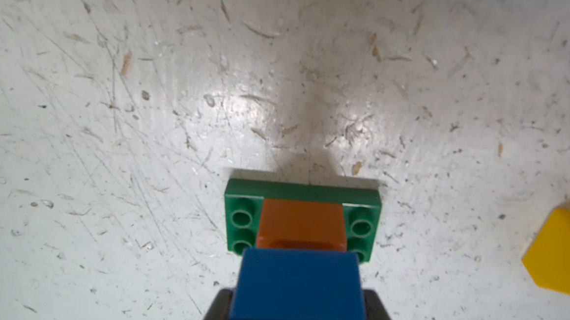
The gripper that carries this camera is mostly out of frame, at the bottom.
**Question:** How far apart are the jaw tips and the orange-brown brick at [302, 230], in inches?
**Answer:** 1.0 in

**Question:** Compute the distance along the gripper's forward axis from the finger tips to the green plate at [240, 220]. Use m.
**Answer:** 0.042 m

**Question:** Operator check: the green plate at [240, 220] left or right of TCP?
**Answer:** left

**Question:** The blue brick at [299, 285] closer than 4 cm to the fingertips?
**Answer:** yes

